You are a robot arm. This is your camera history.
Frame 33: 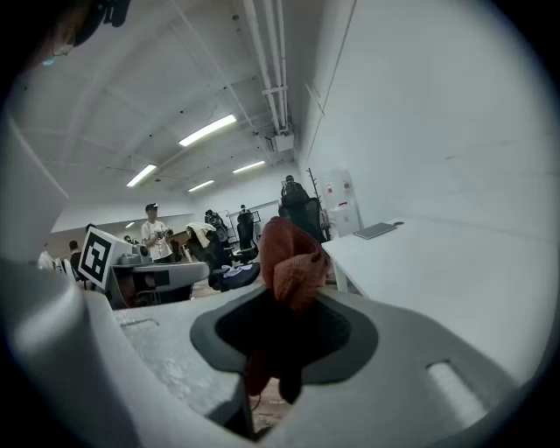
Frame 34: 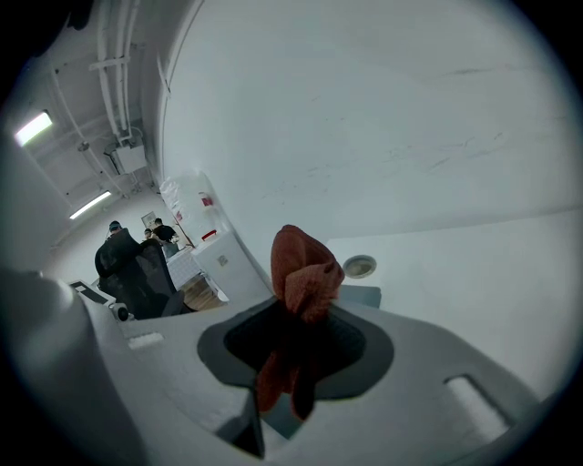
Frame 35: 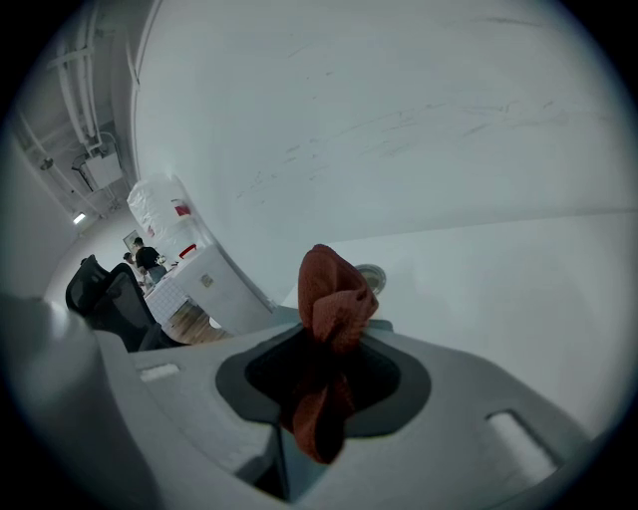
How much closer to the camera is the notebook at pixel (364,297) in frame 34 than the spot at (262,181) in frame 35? 17 centimeters.
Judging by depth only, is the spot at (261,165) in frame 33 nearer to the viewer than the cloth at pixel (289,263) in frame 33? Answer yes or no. No.
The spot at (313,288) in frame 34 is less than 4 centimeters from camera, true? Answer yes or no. No.
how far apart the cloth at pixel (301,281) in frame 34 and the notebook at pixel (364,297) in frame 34 15 centimeters.
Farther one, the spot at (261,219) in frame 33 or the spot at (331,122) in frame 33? The spot at (261,219) in frame 33.
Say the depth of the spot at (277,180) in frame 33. 480 centimeters.
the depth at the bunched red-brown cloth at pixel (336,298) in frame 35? 9 centimeters.
